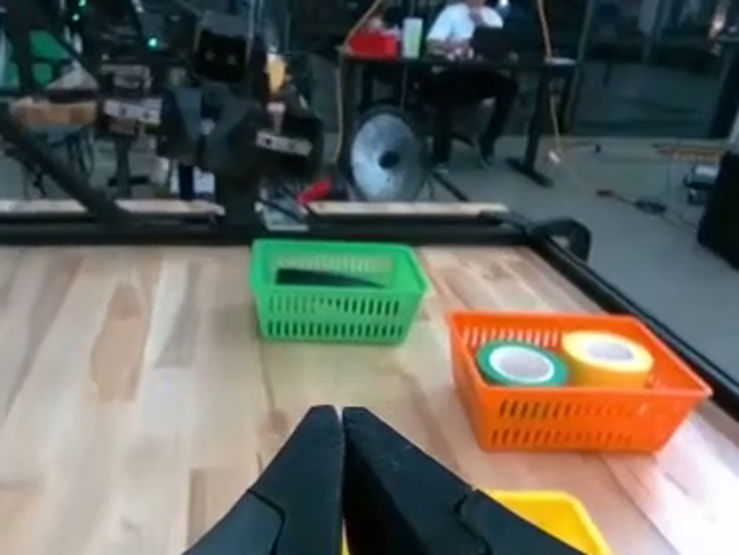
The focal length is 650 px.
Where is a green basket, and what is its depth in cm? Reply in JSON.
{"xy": [309, 313], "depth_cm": 55.3}
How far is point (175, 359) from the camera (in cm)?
53.8
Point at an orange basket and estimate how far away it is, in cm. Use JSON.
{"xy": [527, 417], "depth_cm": 42.3}
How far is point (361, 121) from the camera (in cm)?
352.7
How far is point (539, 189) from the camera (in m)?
4.147
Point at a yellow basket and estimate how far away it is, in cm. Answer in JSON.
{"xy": [555, 511], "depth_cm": 31.4}
